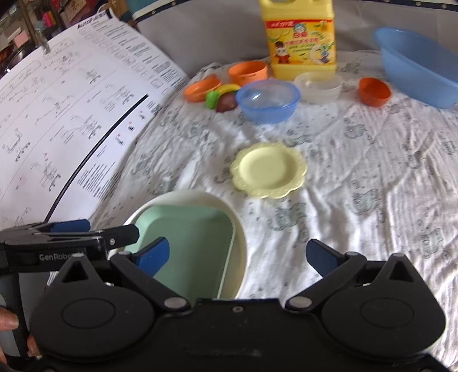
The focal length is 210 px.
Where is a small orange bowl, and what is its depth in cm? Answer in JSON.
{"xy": [374, 92], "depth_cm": 31.7}
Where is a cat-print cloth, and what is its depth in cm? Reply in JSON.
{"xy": [377, 194], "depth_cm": 22.1}
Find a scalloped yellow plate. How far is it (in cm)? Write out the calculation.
Location: (263, 169)
Opposite edges: (230, 170), (306, 170)
Apparent size = 306 - 230 = 76 px
Actual size ≈ 9.9 cm
Depth = focal length * actual size / apparent size = 210 * 9.9 / 76 = 27.4 cm
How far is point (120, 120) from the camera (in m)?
0.450
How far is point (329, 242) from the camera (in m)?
0.205
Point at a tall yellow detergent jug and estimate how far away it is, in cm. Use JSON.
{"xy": [299, 27], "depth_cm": 32.0}
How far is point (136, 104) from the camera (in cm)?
48.9
